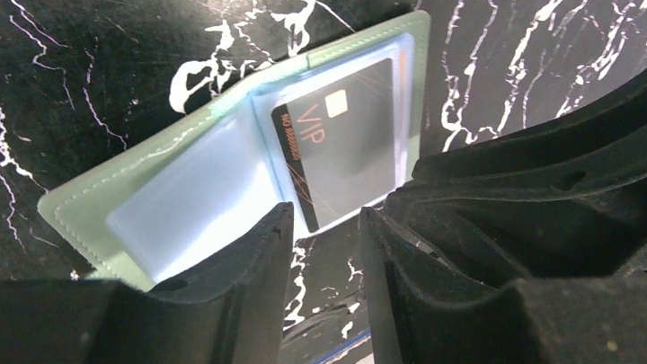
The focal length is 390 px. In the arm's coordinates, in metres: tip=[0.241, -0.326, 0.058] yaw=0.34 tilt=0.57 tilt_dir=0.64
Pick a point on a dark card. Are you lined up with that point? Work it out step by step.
Dark card: pixel (347, 154)
Where the gripper would land: (290, 170)
Gap right in the picture ≈ 0.029 m
Gap up in the picture ≈ -0.003 m
Picture right, in the arm's axes = (cos(yaw), sin(yaw)) = (cos(0.34), sin(0.34)) = (0.943, 0.333)
Picture up, in the arm's axes = (-sin(yaw), cos(yaw)) = (-0.333, 0.943)
Move = gap right · picture right + gap up · picture up = 0.029 · (0.943, 0.333) + (-0.003) · (-0.333, 0.943) = (0.028, 0.007) m
Goal = tip + move = (0.241, -0.326) + (0.028, 0.007) = (0.269, -0.319) m
Length of the move = √(0.028² + 0.007²) = 0.029 m
Lined up (within 0.02 m)? 0.029 ≥ 0.02, so no
